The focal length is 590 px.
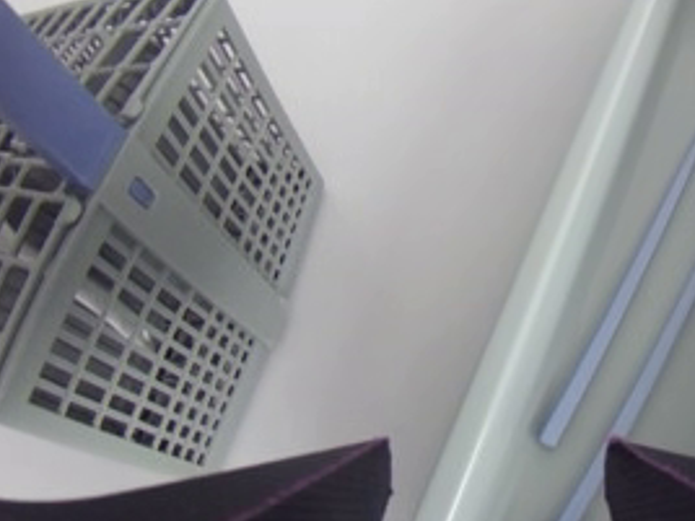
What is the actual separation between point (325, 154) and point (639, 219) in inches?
5.85

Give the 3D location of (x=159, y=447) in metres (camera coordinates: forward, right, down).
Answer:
(0.192, -0.068, 0.062)

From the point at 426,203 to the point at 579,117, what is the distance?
8.1cm

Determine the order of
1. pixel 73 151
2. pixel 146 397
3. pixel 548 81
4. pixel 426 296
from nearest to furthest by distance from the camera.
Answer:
pixel 73 151, pixel 146 397, pixel 426 296, pixel 548 81

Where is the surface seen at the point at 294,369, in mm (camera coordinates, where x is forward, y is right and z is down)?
(235, -22, 43)

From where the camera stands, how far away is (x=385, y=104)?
28.7cm

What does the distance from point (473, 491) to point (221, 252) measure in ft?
0.356

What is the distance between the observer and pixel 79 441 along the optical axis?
15.5 cm

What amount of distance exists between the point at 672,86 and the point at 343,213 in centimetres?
16.4

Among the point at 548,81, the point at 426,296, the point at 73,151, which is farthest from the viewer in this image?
the point at 548,81

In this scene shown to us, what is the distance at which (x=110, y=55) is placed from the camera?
6.90 inches

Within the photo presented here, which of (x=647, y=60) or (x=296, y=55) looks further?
(x=296, y=55)

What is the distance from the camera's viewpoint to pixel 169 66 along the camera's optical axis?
0.516 ft

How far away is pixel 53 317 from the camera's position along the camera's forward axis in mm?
138

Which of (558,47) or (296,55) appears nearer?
(558,47)

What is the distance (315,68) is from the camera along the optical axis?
318mm

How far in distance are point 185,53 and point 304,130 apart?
13.7cm

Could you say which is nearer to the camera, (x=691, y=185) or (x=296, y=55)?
(x=691, y=185)

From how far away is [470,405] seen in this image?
0.165 m

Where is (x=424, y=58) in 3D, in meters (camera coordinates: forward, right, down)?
(0.295, 0.036, -0.106)

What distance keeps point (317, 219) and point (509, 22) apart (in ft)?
0.486

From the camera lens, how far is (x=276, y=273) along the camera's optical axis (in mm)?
239

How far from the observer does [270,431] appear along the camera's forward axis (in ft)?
0.743
